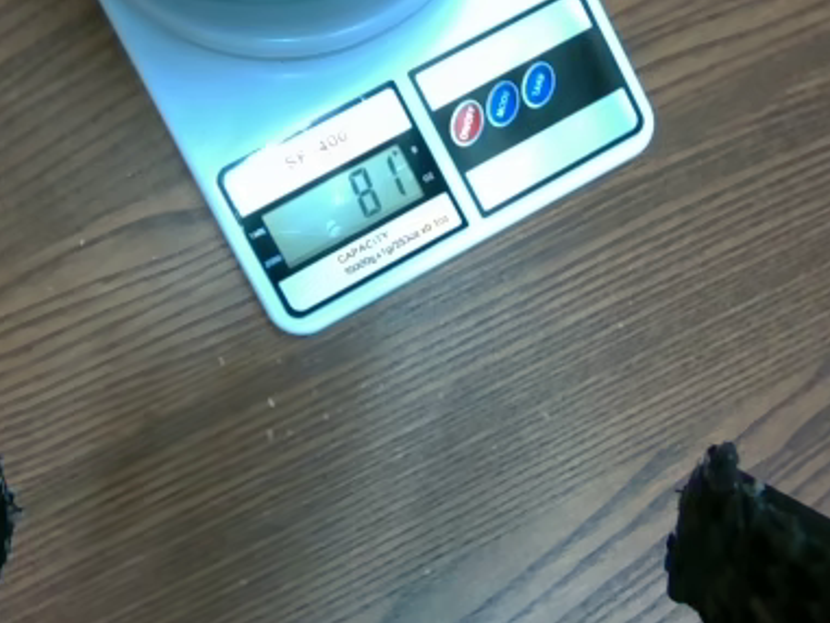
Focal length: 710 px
How far is the scale at pixel (388, 112) displaced vertically from the end effector's aim, in the end effector frame? In inches, please. Reply in plain English.
The scale at pixel (388, 112) is 0.3 inches up.
Along the approach axis only, how far from the fingertips to the scale at pixel (388, 112)? In inches, please. Reply in plain English.
The scale at pixel (388, 112) is 6.4 inches ahead.
Figure out whether the scale at pixel (388, 112) lies left or right of the hand. Reply in plain English.
Going by the photo, right.
